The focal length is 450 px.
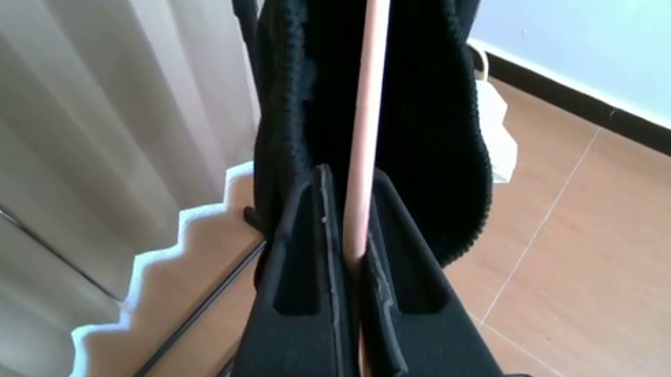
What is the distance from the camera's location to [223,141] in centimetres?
117.4

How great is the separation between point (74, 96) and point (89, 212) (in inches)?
11.23

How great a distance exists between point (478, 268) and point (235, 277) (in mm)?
685

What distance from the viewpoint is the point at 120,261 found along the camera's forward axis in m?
1.107

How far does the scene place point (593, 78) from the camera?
1.526m

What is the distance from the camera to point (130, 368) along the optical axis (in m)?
1.128

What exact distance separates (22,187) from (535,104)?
1539 millimetres

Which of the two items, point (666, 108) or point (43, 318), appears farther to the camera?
point (666, 108)

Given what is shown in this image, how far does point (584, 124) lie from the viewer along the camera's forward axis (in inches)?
60.67

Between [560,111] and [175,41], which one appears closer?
[175,41]

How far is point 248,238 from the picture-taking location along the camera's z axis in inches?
52.55

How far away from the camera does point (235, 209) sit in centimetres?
138.2

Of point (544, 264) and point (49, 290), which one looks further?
point (544, 264)

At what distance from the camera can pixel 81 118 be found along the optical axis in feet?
2.663

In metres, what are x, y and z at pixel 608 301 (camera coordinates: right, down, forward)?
(0.711, 0.296, 1.196)

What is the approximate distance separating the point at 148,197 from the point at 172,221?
146 mm

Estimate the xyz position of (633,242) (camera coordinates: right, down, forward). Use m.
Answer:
(0.832, 0.153, 1.294)

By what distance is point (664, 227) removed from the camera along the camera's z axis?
1.318 meters

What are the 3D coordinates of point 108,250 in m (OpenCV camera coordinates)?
(-0.558, 0.153, 1.051)

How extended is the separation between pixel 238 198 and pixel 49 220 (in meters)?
0.591

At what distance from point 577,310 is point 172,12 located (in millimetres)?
1193

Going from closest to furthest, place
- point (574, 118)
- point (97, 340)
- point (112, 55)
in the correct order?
point (112, 55), point (97, 340), point (574, 118)

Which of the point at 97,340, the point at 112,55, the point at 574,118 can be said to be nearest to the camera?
the point at 112,55
